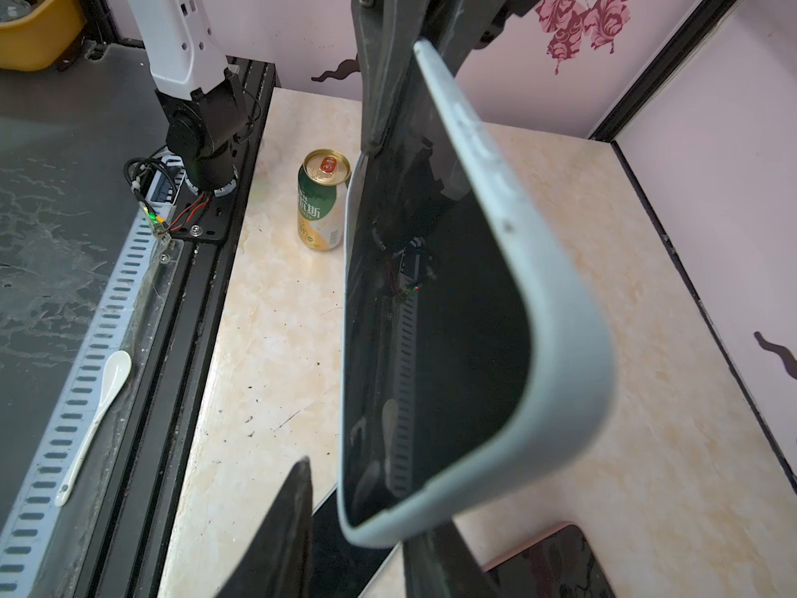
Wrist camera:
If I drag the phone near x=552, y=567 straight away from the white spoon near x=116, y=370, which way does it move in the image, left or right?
right
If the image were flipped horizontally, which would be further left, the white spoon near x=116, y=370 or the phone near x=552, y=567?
the phone
